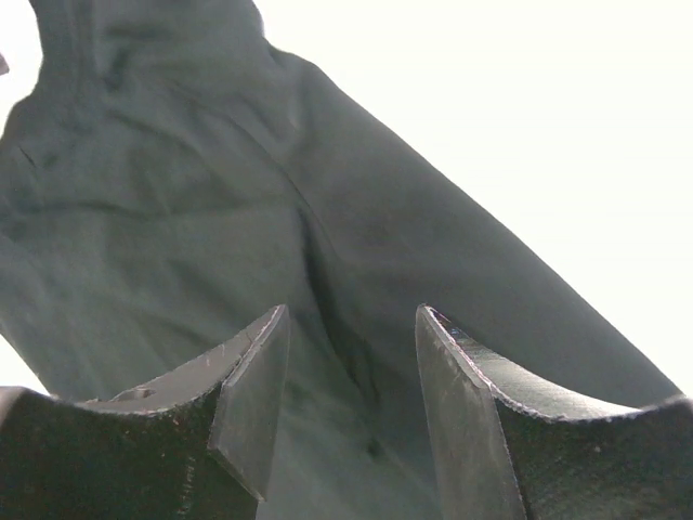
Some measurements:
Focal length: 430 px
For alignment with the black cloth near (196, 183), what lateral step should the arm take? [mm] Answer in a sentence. Seen from the wrist camera, the black cloth near (196, 183) is offset from the fingertips by 67 millimeters to the left.
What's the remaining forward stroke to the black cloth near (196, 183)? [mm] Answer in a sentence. Projected onto the approach axis, the distance from the fingertips to the black cloth near (196, 183) comes to 63 millimeters.
